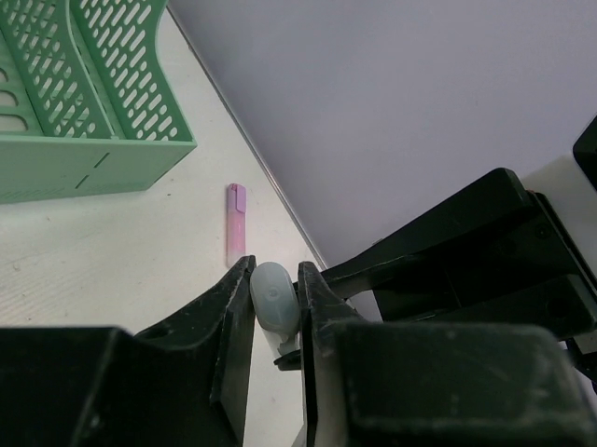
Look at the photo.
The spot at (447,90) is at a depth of 49.0 cm.
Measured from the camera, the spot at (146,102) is 35.6 cm away.
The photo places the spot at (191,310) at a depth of 9.0 cm.
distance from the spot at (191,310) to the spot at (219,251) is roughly 33.8 cm
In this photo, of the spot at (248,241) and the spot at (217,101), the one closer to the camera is the spot at (248,241).
